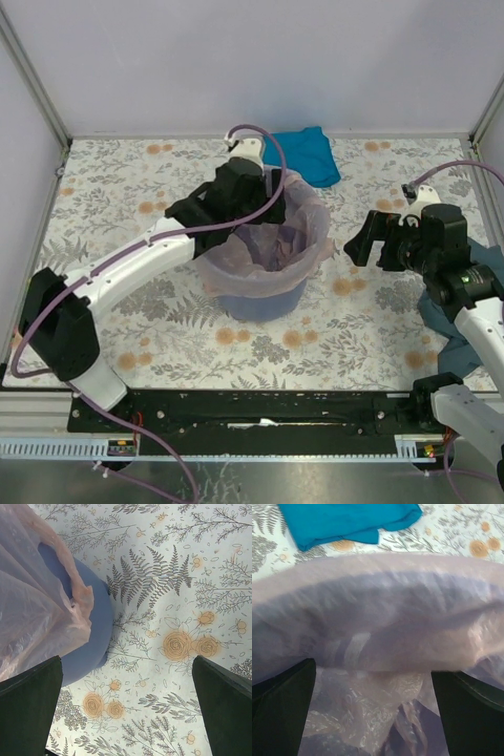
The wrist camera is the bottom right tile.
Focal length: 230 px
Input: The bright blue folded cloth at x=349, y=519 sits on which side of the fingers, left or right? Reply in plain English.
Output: Looks like left.
